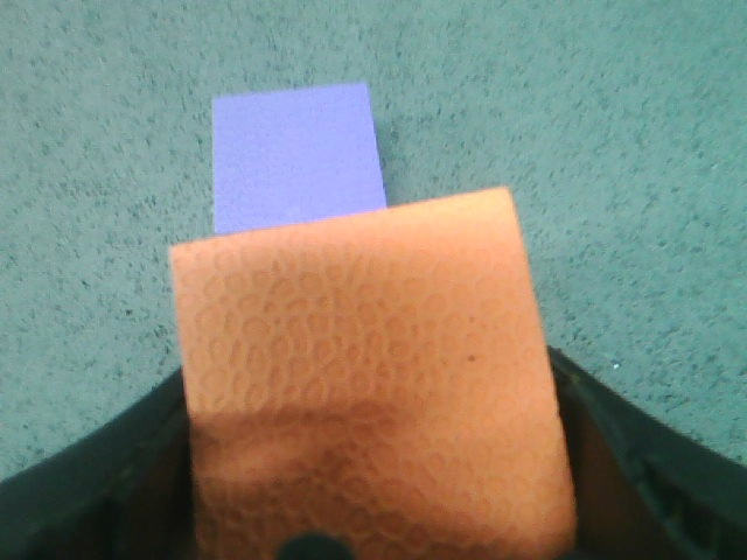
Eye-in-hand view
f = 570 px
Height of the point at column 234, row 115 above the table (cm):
5.9
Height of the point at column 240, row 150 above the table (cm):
5.9
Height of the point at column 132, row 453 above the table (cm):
15.3
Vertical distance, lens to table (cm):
23.3
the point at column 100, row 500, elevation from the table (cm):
16.1
